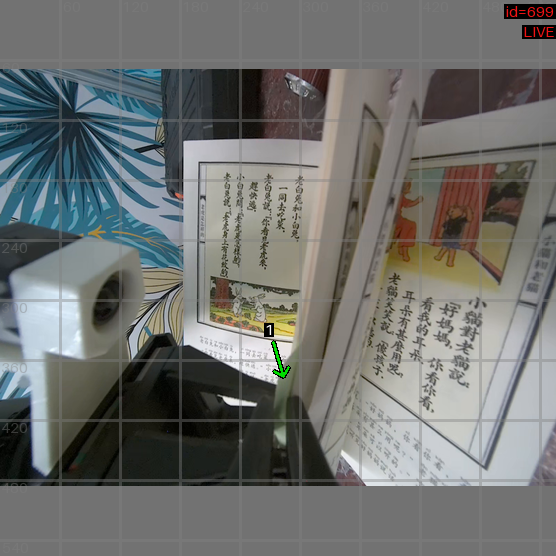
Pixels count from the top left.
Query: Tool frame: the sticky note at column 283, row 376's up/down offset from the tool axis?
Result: 12 millimetres up
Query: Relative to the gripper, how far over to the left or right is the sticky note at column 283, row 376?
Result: 2 millimetres to the right
